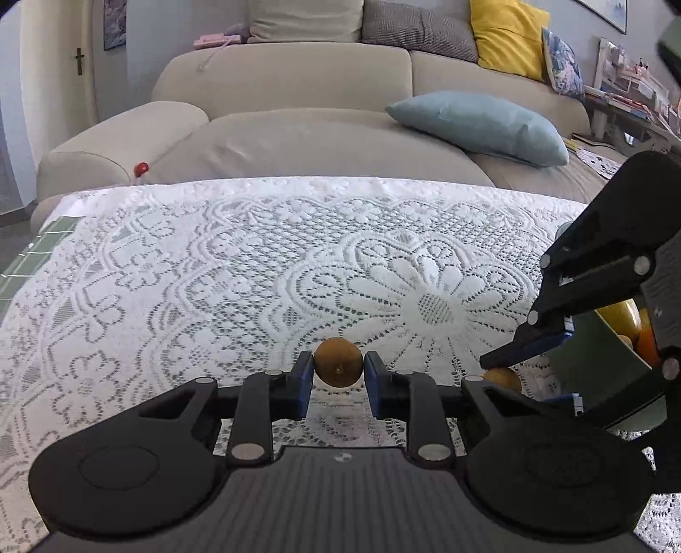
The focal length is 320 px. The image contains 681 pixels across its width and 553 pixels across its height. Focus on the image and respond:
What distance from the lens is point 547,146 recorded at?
0.543m

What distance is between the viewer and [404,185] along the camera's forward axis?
0.436m

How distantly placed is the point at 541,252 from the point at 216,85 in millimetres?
1110

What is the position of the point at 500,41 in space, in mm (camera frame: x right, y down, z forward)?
(652, -998, 891)

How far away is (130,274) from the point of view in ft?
0.839

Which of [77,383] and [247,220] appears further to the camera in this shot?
[247,220]

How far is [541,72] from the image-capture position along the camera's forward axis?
38.38 inches

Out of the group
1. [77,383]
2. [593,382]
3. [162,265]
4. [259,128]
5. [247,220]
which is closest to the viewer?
[593,382]

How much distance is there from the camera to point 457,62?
0.952 metres

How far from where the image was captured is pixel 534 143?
1.818ft

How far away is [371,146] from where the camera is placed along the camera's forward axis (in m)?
0.566

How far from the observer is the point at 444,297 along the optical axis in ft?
0.826

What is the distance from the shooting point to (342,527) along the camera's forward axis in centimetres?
3.7

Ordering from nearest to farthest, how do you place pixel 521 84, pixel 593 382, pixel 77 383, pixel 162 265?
pixel 593 382 < pixel 77 383 < pixel 162 265 < pixel 521 84

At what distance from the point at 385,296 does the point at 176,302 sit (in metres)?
0.169

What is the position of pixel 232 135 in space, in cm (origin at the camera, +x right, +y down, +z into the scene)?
(-24.2, -32.9, 61.7)

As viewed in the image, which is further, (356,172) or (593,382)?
(356,172)

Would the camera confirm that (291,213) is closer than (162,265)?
No

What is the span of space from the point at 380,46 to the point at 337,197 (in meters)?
0.964

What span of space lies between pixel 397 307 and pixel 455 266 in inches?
3.49

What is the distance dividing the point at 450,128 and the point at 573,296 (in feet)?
2.133

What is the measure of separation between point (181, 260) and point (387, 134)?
525 millimetres

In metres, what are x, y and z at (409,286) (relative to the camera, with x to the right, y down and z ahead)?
(0.056, 0.002, 0.260)
